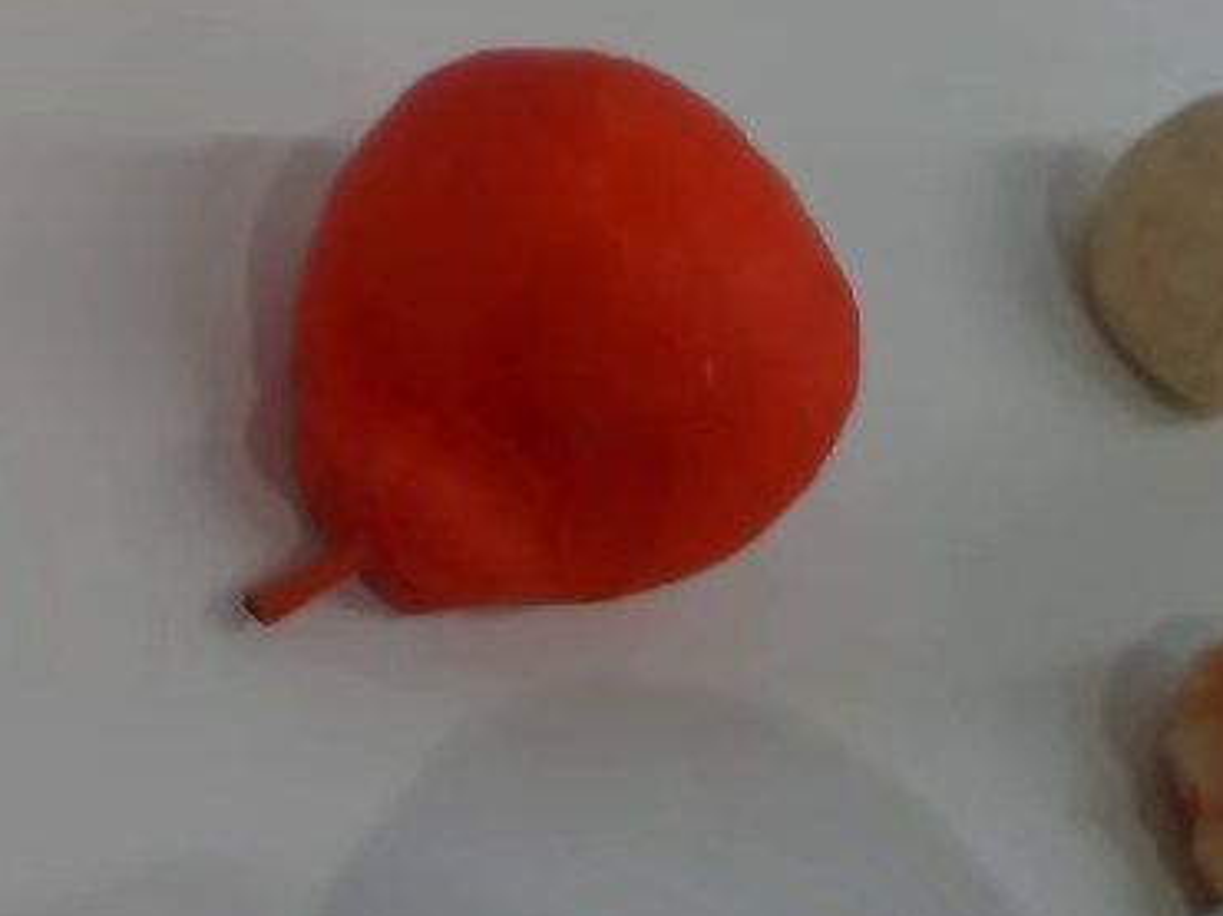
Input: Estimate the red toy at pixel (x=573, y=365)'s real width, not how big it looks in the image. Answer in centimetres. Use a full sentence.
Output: The width across the red toy at pixel (x=573, y=365) works out to 8.0 centimetres.
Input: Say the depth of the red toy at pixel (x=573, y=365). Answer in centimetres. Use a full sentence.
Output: The range from the camera to the red toy at pixel (x=573, y=365) is 27.5 centimetres.
